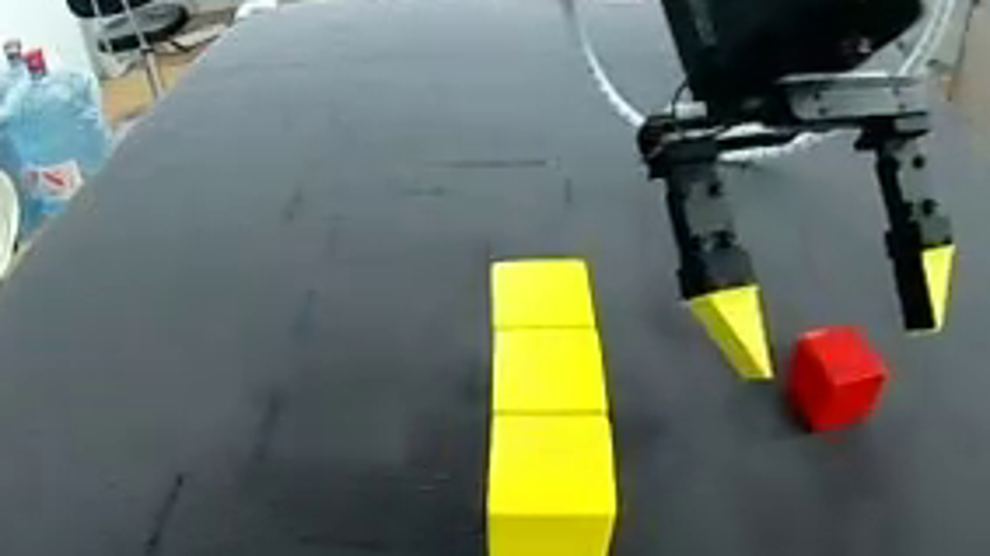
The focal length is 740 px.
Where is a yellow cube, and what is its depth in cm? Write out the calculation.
Pixel: (550, 508)
Endpoints: (488, 494), (613, 494)
Size in pixels = 613 - 488 = 125 px
Physical size: about 3.0 cm
Depth = focal length * physical size / size in pixels = 740 * 3.0 / 125 = 17.8 cm
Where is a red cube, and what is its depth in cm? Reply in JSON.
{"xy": [837, 372], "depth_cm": 26.6}
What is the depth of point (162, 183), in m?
0.47
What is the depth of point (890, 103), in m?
0.25
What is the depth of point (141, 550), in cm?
27.1
